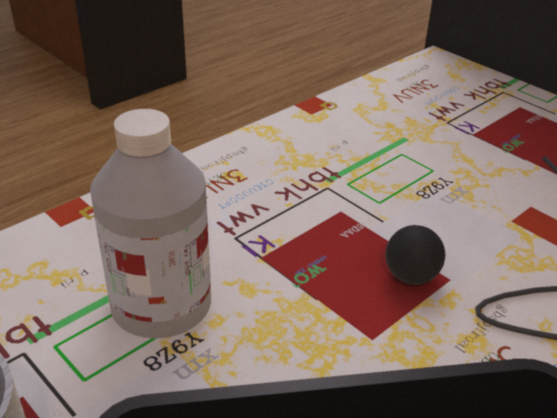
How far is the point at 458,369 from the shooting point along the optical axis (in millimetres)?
350

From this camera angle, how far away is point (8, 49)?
2.632 meters

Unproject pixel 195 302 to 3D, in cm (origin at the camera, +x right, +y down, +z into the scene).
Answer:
(-5.3, 5.9, 43.5)

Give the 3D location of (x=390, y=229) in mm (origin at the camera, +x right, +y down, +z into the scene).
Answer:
(88, 16, 533)

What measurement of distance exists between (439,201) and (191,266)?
0.241 m

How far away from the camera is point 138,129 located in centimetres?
37.5

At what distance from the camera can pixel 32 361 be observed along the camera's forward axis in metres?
0.421

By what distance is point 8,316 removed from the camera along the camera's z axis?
0.451m

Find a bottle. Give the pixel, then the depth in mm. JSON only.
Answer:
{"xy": [152, 229], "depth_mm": 386}

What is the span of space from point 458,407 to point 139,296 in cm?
19.5

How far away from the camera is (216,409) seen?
13.27 inches

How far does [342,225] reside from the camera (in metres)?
0.536

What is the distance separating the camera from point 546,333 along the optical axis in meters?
0.442

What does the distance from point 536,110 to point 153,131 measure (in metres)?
0.464

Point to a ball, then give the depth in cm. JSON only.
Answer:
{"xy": [415, 254], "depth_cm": 45.7}
